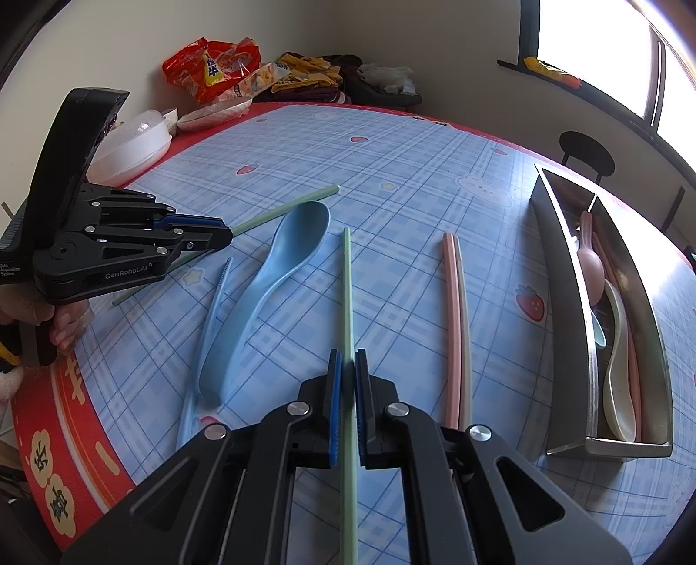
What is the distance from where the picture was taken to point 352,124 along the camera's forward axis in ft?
1.287

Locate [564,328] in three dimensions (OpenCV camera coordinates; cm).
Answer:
(13.0, 2.4, 11.9)

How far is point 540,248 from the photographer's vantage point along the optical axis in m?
0.187

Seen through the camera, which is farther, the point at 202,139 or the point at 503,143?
the point at 202,139

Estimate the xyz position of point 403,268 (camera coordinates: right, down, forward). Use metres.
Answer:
(0.037, -0.014, 0.174)

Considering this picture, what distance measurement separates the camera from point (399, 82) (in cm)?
77.8

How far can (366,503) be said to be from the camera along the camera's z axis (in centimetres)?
8.8

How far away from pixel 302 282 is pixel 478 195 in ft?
0.655

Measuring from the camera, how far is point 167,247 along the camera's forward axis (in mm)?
135

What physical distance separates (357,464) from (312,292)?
102 mm

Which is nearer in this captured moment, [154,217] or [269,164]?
[154,217]

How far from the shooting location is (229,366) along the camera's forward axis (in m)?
0.116

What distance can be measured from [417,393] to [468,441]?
62 millimetres

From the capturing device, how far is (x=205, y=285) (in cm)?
17.0

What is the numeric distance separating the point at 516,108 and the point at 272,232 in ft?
3.822

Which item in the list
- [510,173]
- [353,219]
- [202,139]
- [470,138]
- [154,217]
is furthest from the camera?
[202,139]

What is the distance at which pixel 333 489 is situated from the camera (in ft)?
0.303

